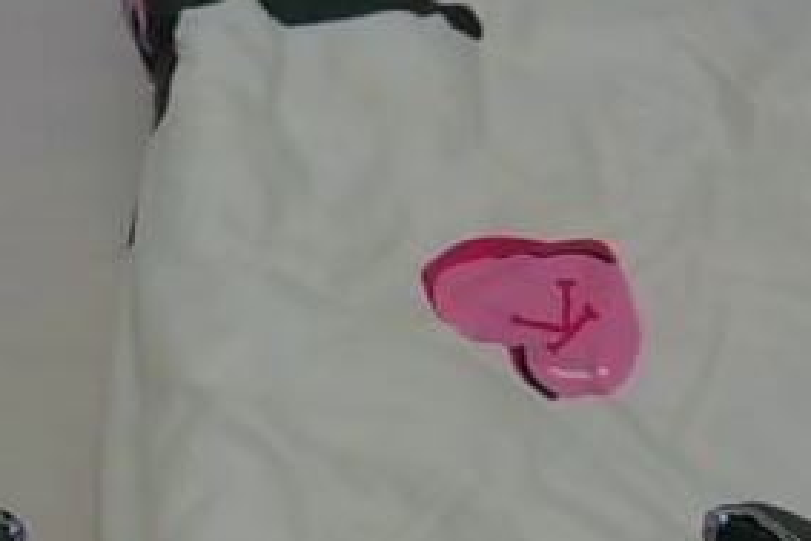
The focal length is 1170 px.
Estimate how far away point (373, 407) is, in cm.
34.2
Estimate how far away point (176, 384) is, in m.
0.349
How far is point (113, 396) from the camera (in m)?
0.374
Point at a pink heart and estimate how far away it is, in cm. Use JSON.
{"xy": [537, 310], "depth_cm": 37.0}
